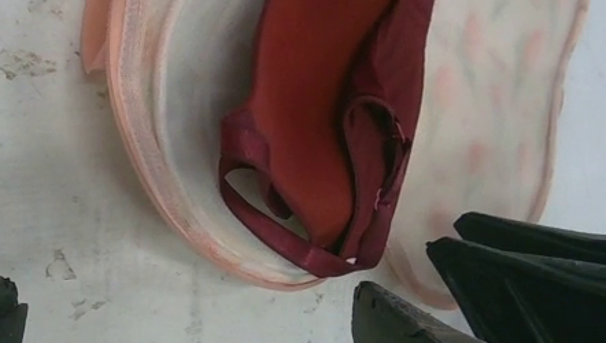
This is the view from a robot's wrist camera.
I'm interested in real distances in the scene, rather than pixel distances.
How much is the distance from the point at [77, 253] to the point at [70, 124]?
52 mm.
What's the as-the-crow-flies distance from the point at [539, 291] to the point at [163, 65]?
189 mm.
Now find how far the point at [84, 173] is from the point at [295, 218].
90 mm.
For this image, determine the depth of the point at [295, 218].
256 mm.
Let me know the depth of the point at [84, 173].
229 mm.
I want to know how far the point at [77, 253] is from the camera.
229 mm.
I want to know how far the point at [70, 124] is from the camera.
224 mm.
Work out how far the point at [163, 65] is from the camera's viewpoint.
226 mm.
